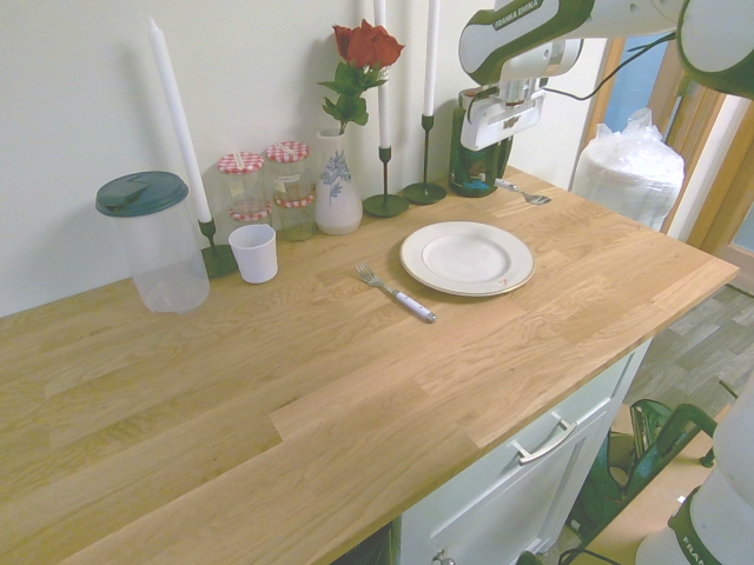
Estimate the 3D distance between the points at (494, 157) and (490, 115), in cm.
9.3
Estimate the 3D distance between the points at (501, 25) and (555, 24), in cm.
9.1
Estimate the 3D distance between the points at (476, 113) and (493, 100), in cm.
5.0
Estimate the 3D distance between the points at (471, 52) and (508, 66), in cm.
5.4
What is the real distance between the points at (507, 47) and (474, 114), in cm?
18.2
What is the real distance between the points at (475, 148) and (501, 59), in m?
0.203
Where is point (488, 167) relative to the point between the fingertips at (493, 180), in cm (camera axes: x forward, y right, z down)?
-2.7, -1.6, -1.9
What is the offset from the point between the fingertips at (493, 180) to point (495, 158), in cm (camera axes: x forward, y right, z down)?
-5.2, -0.9, -3.0
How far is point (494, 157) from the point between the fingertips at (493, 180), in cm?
6.5
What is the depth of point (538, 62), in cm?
64.8
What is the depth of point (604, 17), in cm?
47.9
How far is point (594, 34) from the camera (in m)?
0.509
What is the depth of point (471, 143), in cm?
78.6
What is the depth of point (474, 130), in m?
0.773
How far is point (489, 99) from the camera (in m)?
0.782
